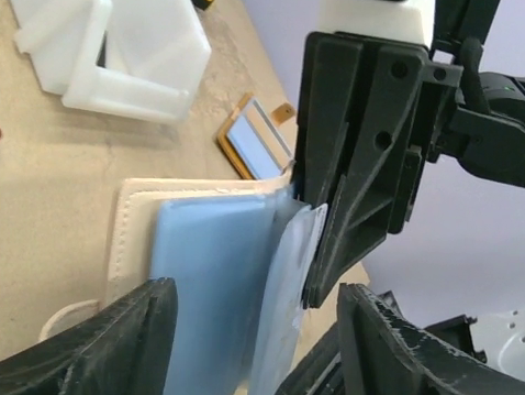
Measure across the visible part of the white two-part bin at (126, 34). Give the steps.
Physical size ≈ 13.6 cm
Endpoints: (15, 34), (204, 34)
Size in the image = 204 − 15 = 189 px
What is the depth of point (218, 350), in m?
0.183
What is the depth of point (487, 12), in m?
0.283
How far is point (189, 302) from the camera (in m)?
0.158
